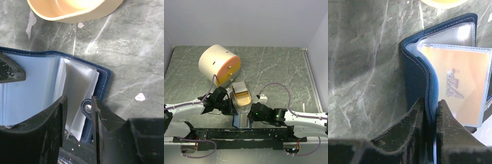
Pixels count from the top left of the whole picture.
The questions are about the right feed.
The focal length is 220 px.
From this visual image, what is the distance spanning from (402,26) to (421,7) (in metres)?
0.021

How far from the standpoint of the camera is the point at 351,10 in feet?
0.430

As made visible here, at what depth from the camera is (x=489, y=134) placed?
426 millimetres

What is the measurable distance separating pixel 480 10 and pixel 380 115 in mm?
136

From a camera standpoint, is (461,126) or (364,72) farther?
(364,72)

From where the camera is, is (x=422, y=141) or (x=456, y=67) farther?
(x=456, y=67)

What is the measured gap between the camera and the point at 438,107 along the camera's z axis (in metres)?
0.123

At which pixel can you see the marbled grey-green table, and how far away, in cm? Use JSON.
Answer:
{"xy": [329, 54], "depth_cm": 13.7}

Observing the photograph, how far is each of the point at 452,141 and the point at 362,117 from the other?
4.55 inches

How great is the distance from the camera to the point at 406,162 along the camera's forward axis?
0.179ft

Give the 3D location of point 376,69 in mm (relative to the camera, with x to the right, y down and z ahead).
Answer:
(-23, -9, 165)

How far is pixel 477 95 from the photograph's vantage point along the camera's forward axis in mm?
175

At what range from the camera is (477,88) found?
0.172 metres

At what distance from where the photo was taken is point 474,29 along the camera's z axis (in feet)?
0.684

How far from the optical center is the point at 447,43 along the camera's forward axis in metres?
0.191

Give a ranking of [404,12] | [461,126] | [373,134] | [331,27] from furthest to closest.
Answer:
[373,134] → [404,12] → [331,27] → [461,126]

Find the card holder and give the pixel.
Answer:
(413,67)

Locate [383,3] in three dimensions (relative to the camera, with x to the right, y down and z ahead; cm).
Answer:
(-1.6, -4.9, 14.0)
